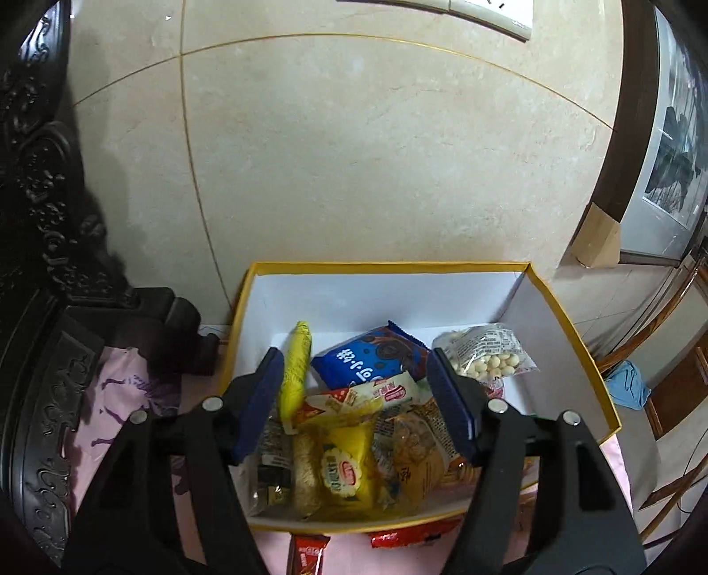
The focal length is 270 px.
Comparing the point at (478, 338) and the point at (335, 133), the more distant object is the point at (478, 338).
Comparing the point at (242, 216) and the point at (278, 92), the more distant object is the point at (242, 216).
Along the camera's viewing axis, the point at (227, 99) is 16.8 centimeters out.
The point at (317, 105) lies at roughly 18.4 centimeters from the camera.
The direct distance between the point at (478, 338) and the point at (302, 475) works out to 21.8 centimeters.
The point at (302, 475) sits 18.3 centimeters from the camera.
